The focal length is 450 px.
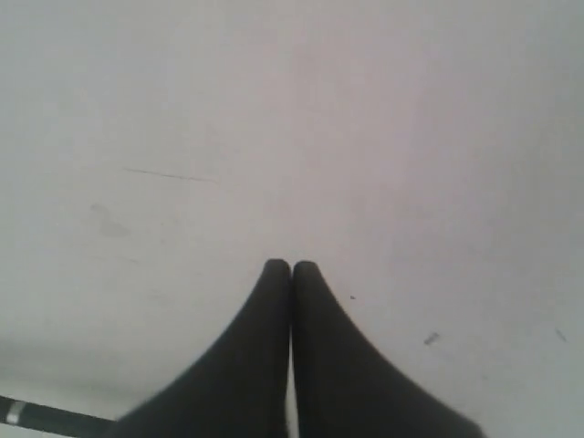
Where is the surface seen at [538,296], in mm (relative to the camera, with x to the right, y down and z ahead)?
(104, 41, 191)

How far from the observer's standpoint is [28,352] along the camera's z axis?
205 mm

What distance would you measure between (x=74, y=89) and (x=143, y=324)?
0.348 ft

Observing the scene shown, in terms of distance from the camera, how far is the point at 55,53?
0.624ft

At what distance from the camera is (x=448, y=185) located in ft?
0.620

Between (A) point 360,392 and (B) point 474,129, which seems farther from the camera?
(B) point 474,129

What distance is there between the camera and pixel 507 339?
19.3cm

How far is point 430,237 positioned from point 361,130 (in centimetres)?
5.4

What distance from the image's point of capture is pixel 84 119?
0.633ft

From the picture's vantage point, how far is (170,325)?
0.663 ft

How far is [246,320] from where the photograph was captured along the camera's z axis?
0.288 ft

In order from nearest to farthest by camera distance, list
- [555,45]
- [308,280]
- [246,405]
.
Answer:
1. [246,405]
2. [308,280]
3. [555,45]

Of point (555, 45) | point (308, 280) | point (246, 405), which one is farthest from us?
point (555, 45)

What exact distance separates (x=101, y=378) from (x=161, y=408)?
169 millimetres

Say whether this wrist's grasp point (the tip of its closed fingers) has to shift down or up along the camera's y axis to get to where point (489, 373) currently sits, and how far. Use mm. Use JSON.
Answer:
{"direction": "down", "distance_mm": 43}

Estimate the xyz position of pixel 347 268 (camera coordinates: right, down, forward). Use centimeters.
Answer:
(2.4, 3.0, 19.5)

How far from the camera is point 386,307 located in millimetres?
195

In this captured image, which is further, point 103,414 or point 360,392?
point 103,414

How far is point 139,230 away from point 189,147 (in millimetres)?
43

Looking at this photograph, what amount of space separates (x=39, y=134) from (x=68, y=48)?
38 millimetres

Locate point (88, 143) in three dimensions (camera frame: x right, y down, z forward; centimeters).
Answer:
(-8.7, -2.4, 19.4)

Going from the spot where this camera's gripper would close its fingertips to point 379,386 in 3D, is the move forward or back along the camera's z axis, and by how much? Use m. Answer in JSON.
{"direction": "back", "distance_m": 0.052}

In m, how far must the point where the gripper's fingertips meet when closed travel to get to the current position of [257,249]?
0.078

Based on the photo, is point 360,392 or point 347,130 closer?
point 360,392

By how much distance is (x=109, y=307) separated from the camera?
0.663 feet

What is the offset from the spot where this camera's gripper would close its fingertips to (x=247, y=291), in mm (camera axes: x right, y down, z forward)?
(-19, 9, 79)

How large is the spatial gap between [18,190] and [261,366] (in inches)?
6.74
